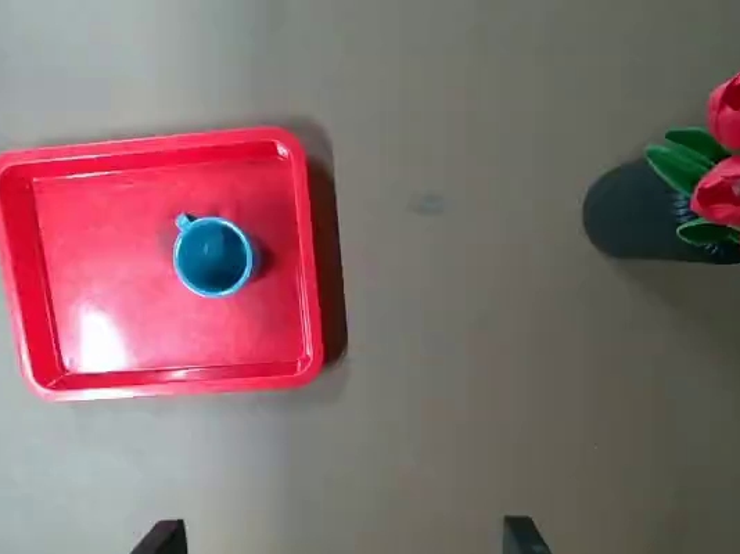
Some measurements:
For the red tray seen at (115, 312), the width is 36 centimeters.
